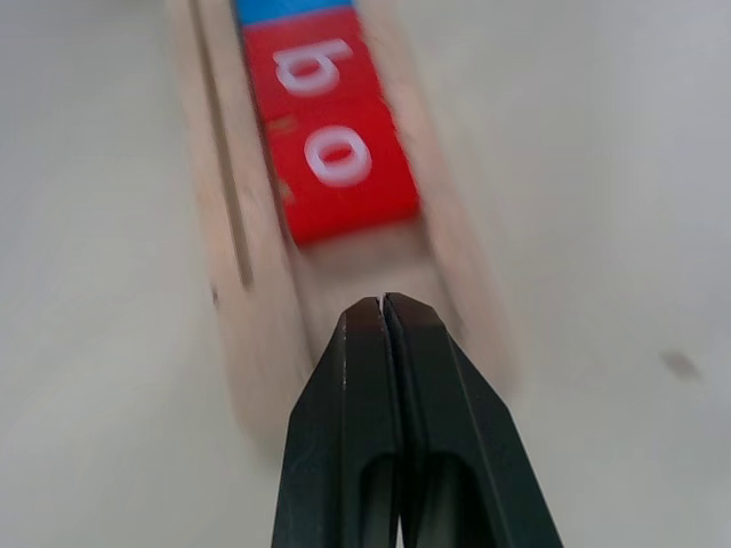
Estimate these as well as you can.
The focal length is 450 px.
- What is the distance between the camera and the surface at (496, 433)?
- 61 millimetres.
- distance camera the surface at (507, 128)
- 123 millimetres.
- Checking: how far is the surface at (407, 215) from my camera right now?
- 107 millimetres.
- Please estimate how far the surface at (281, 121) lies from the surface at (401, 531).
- 91 millimetres.
